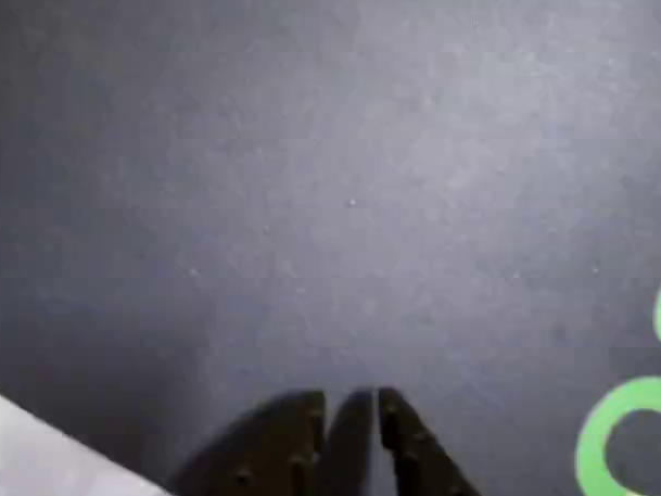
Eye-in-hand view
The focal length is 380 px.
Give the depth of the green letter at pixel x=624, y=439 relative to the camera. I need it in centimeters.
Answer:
About 10.7 centimeters.
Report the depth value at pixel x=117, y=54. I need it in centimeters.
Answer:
About 9.3 centimeters.
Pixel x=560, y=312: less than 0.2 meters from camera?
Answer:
Yes.
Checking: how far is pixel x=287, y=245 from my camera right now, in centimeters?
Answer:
About 9.8 centimeters.
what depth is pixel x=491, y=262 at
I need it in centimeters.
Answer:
About 10.1 centimeters.
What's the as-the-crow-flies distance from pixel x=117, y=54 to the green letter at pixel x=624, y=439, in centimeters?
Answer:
About 17.2 centimeters.
